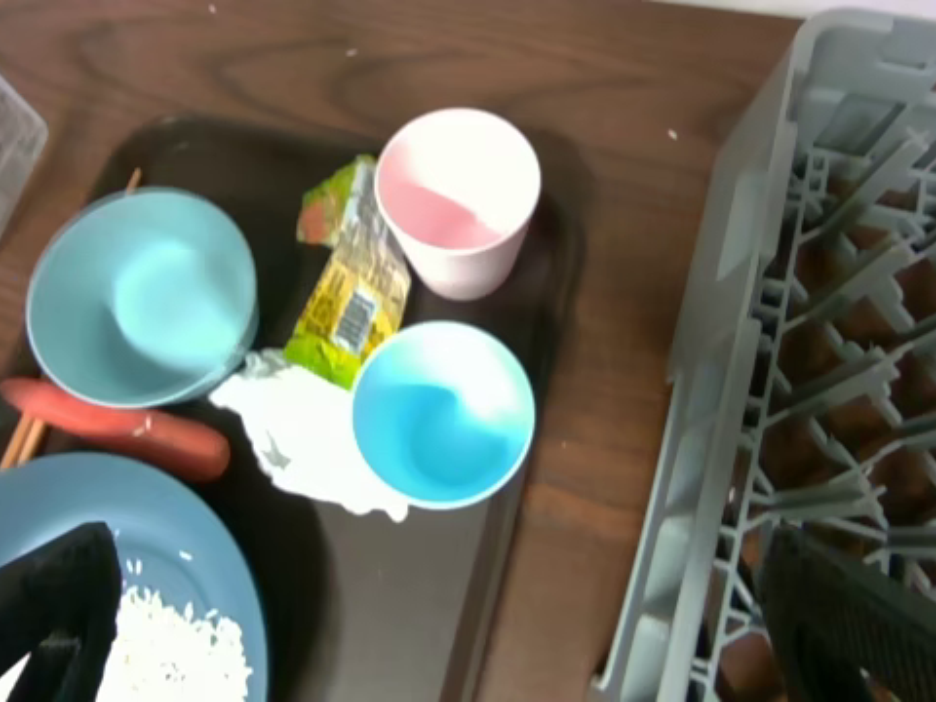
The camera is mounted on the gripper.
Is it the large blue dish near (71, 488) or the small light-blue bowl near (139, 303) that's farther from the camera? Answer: Of the large blue dish near (71, 488) and the small light-blue bowl near (139, 303), the one farther from the camera is the small light-blue bowl.
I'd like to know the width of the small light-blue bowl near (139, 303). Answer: Side to side, the width of the small light-blue bowl near (139, 303) is about 11.2 centimetres.
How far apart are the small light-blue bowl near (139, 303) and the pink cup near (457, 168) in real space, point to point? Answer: The 3D distance between the small light-blue bowl near (139, 303) and the pink cup near (457, 168) comes to 19.8 centimetres.
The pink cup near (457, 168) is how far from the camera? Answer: The z-distance from the camera to the pink cup near (457, 168) is 32.0 centimetres.
